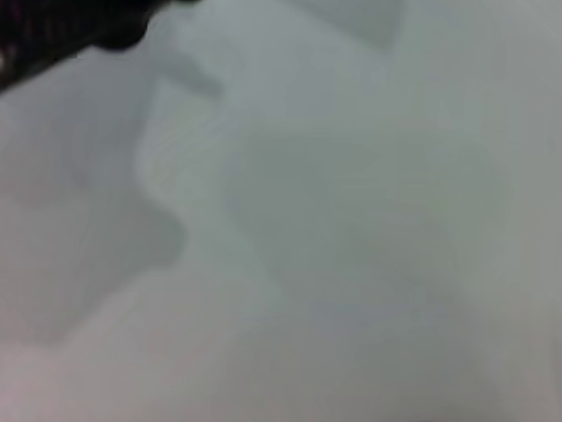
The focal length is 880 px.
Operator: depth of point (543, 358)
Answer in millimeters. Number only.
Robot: 335
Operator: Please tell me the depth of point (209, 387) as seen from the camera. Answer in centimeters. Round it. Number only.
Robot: 26
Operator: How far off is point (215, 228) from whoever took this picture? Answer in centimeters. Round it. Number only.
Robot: 29
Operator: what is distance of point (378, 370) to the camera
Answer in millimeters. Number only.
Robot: 295
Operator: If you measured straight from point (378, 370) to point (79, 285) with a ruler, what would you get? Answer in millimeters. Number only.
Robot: 103
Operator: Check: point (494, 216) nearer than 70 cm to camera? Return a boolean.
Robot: True
